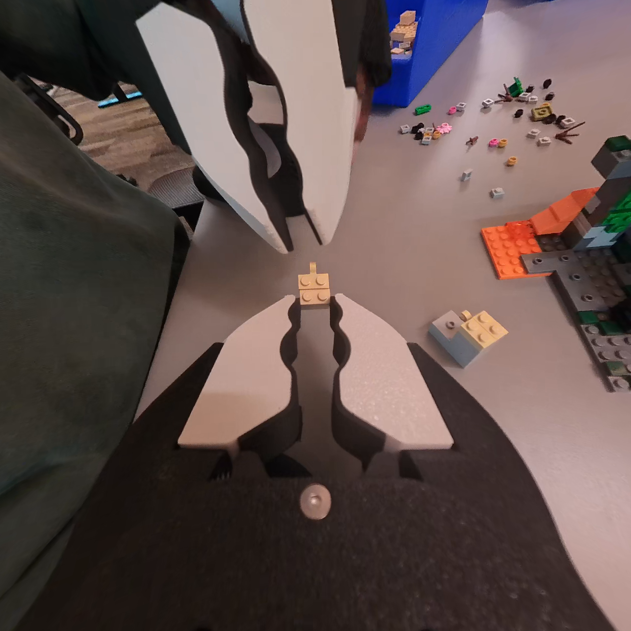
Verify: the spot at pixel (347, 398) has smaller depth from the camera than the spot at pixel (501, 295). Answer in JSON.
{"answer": true}

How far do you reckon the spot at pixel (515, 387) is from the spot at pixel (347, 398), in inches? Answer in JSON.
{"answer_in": 5.4}

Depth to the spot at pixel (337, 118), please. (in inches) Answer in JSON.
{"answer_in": 3.6}

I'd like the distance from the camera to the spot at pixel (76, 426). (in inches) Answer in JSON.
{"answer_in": 6.4}

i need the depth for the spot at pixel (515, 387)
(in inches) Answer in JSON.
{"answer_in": 6.1}

